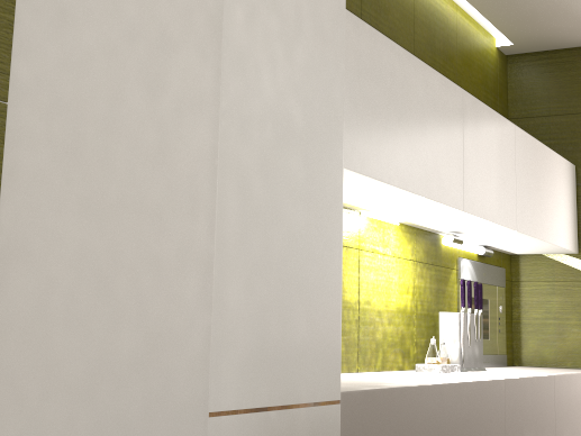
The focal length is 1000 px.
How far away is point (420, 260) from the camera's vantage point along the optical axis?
3.97 m

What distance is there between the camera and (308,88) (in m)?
2.13

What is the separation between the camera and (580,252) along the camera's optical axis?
4.92 meters

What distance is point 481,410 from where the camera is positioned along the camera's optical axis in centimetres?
307

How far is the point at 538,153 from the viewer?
4344mm

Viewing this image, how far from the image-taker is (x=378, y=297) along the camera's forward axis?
11.8 feet

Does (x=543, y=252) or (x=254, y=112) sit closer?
(x=254, y=112)

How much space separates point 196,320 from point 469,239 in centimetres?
283

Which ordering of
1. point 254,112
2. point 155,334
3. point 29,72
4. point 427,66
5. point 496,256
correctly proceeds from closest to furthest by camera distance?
point 29,72 → point 155,334 → point 254,112 → point 427,66 → point 496,256

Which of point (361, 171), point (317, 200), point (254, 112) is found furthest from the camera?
point (361, 171)

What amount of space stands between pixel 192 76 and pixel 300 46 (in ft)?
1.44

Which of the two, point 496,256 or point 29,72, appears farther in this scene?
point 496,256

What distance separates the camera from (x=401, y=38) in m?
3.89

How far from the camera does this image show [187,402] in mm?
1686

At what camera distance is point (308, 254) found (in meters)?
2.10

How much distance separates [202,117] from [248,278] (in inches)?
12.9

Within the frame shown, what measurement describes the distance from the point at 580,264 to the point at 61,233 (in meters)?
3.91

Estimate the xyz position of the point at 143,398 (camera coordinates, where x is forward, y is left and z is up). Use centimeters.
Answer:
(158, 23, -28)

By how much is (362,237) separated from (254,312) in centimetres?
163

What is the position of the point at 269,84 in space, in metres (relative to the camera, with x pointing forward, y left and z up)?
(1.97, 0.04, 0.27)

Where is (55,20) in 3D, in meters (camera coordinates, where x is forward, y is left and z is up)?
(1.41, 0.34, 0.28)

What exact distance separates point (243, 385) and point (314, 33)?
0.79 metres

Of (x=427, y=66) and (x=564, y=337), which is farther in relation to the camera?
(x=564, y=337)
